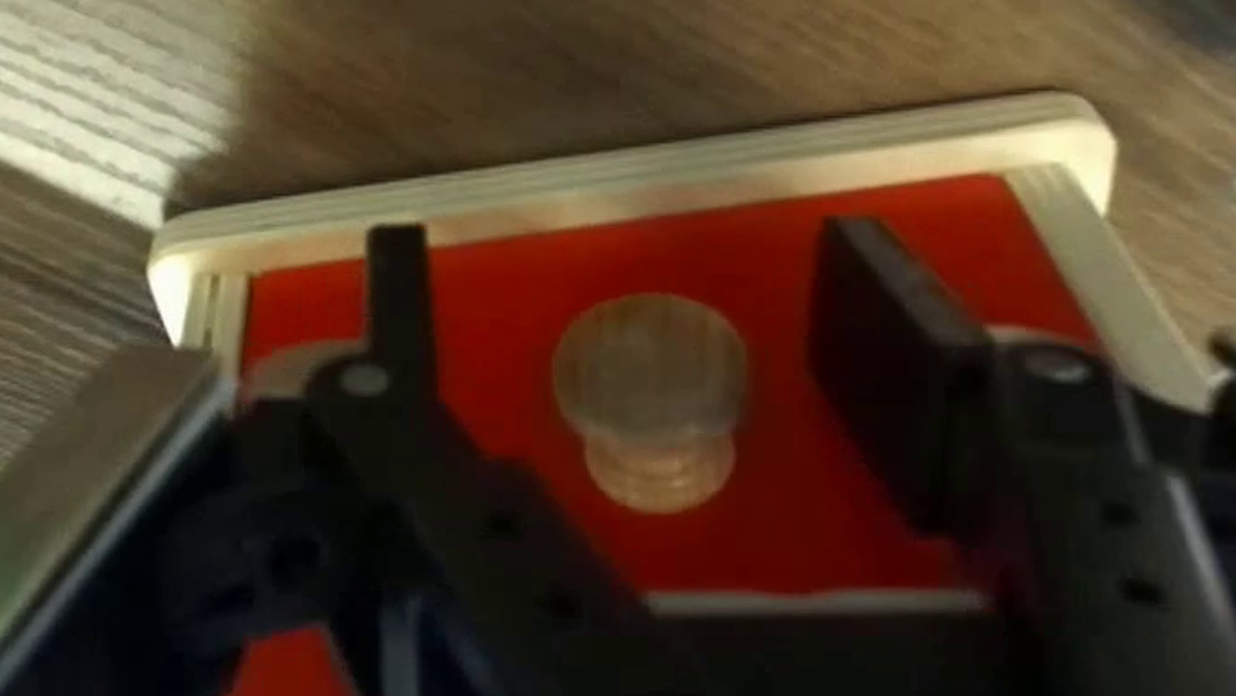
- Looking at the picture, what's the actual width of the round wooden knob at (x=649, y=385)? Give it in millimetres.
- 25 millimetres
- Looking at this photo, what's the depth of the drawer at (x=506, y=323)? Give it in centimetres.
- 19.3 centimetres
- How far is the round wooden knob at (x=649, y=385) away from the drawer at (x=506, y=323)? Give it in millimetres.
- 26 millimetres
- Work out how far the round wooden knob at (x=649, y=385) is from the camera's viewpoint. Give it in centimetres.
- 17.6 centimetres
